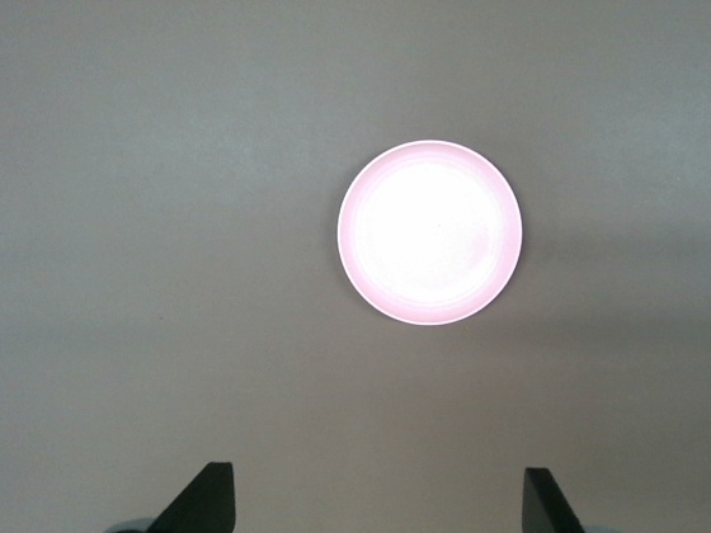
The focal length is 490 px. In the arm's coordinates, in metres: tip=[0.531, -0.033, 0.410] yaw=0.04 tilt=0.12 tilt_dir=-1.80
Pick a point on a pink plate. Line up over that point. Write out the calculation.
Pink plate: at (429, 221)
Going straight down, the gripper lands at: (411, 294)
Error right in the picture ≈ 0.022 m
Error up in the picture ≈ 0.081 m
Picture right, in the arm's axes = (cos(yaw), sin(yaw)) = (cos(0.04), sin(0.04)) = (0.999, 0.040)
Picture up, in the arm's axes = (-sin(yaw), cos(yaw)) = (-0.040, 0.999)
Move = error right · picture right + error up · picture up = 0.022 · (0.999, 0.040) + 0.081 · (-0.040, 0.999) = (0.019, 0.082) m
Goal = tip + move = (0.531, -0.033) + (0.019, 0.082) = (0.550, 0.049) m
Length of the move = √(0.019² + 0.082²) = 0.084 m
Already lined up (within 0.02 m)? 0.084 ≥ 0.02, so no
